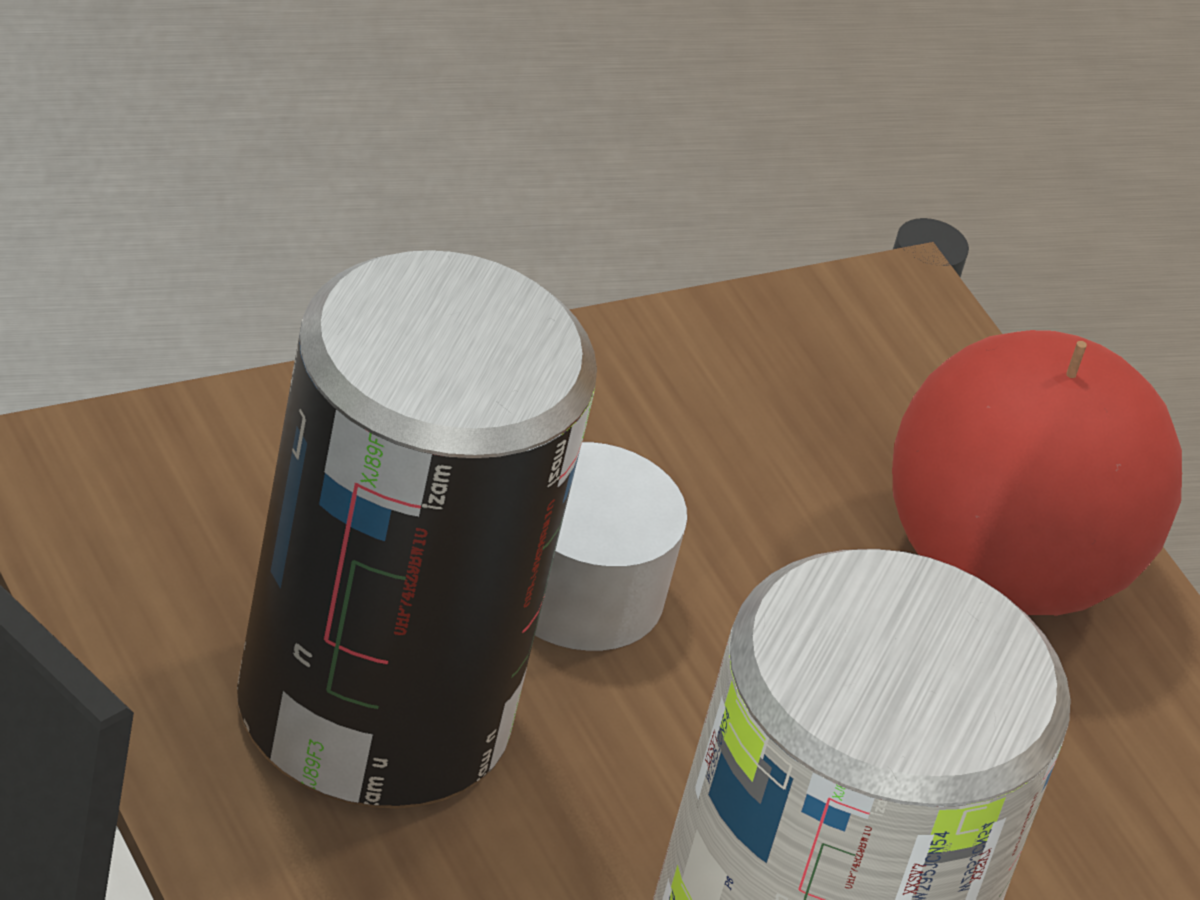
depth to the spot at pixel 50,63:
277.7 centimeters
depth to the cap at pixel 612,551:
99.4 centimeters
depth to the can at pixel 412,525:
89.3 centimeters
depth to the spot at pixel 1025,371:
101.4 centimeters
